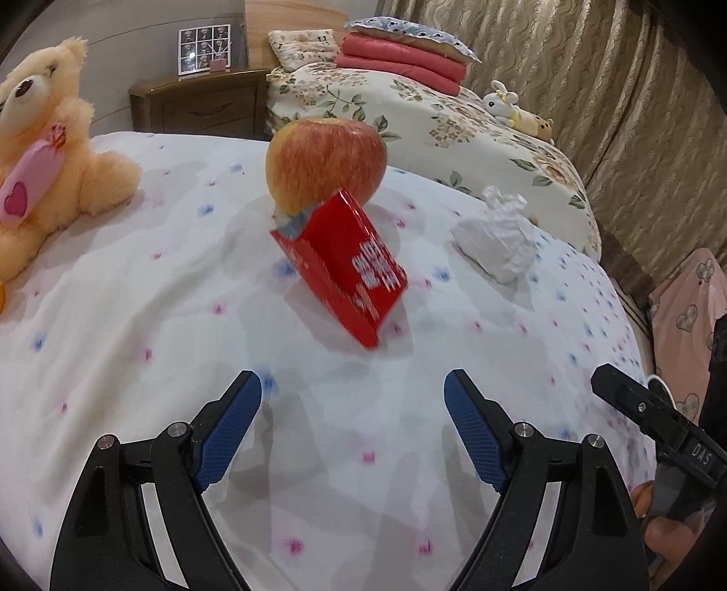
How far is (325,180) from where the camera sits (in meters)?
0.167

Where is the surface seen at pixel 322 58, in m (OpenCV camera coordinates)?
(-0.133, -1.152, 0.976)

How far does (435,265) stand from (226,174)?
0.700ft

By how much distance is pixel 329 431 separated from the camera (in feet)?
0.393

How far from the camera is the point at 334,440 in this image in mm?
117

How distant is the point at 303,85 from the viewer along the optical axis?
0.867 metres

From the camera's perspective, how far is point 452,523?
96 millimetres

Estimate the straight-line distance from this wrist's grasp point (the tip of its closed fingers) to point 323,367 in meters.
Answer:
0.016

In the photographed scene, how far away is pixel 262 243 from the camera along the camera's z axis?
186 millimetres

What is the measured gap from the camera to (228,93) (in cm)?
80.0

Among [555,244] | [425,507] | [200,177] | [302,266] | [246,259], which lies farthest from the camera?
[555,244]

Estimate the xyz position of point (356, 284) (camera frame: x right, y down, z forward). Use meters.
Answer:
(0.003, -0.007, 0.138)

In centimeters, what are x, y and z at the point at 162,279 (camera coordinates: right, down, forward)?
(-12.0, -1.3, 15.1)

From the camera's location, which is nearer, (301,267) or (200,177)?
(301,267)

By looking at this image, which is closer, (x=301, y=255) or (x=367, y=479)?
(x=367, y=479)

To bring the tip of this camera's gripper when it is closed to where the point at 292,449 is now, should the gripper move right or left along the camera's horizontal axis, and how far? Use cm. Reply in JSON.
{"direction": "left", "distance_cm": 2.6}

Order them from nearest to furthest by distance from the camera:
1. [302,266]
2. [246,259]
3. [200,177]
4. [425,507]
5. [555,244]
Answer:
[425,507] < [302,266] < [246,259] < [200,177] < [555,244]

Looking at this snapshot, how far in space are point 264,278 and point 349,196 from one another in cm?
7.7

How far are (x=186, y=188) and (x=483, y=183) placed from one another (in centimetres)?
77.6

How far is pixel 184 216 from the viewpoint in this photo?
7.52 inches

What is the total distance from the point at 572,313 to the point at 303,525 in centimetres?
27.6

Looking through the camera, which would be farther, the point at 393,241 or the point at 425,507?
the point at 393,241

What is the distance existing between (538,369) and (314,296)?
0.163m

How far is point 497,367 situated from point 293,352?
0.413 feet

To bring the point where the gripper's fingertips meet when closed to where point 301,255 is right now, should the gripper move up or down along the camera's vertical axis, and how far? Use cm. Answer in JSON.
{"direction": "up", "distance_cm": 5.6}

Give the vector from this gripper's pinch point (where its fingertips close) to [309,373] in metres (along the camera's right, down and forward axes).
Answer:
(-0.020, 0.002, 0.006)

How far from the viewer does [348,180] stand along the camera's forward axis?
172 millimetres
